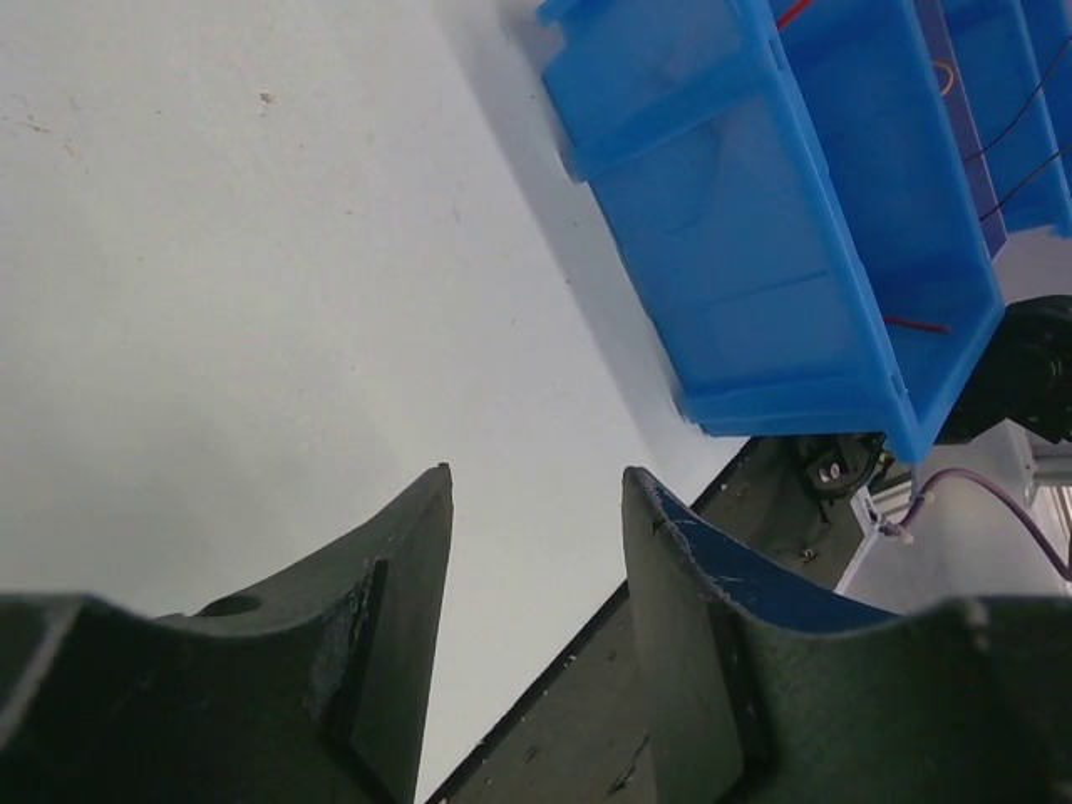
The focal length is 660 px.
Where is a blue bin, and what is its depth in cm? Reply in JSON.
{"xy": [675, 92], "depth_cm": 26.1}
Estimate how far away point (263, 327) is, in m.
0.221
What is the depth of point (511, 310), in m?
0.288
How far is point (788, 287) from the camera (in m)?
0.275
